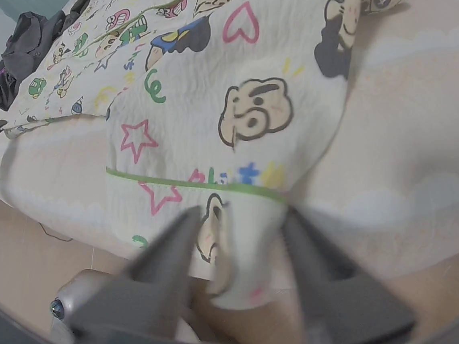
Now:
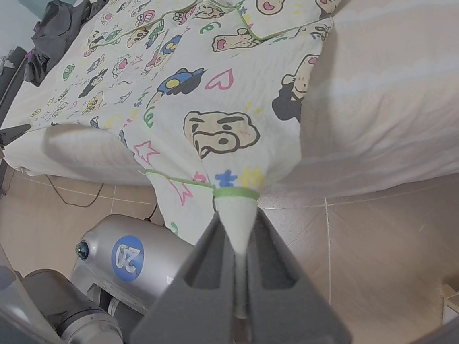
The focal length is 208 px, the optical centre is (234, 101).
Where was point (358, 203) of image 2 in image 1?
hidden
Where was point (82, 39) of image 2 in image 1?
[48, 55]
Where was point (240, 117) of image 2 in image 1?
moved
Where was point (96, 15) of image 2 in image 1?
[67, 28]
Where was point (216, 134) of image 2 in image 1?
moved
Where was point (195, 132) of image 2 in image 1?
moved
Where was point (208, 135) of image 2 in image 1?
moved
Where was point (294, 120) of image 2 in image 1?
moved
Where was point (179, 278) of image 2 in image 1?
on the gripper
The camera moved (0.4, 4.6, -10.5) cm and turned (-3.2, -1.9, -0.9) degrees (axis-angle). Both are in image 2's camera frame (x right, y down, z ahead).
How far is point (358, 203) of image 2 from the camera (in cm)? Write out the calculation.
In image 1: hidden, so can't triangulate
Depth by eye ≈ 43.3 cm
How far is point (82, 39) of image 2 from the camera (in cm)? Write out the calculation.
In image 1: (48, 55)
Lens distortion: too large to triangulate
Depth by eye ≈ 54.6 cm
